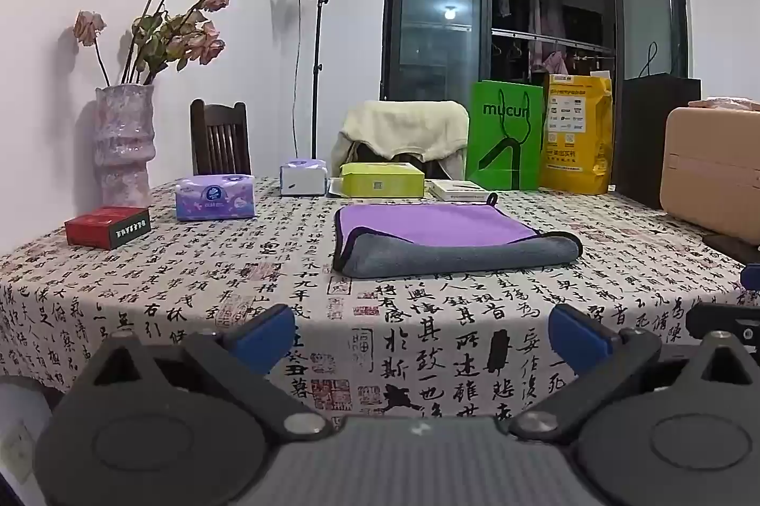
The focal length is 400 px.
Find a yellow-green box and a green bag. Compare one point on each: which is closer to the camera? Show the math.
Yellow-green box: at (364, 179), depth: about 79.9 cm
Green bag: at (506, 112), depth: about 93.4 cm
Compare the depths: 79.9 < 93.4
Answer: yellow-green box
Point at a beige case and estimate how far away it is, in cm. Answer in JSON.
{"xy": [734, 168], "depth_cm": 53.4}
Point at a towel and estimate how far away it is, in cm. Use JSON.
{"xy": [432, 131], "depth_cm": 175.9}
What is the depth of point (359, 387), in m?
0.32
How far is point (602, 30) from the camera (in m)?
3.16
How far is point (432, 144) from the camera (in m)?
1.77
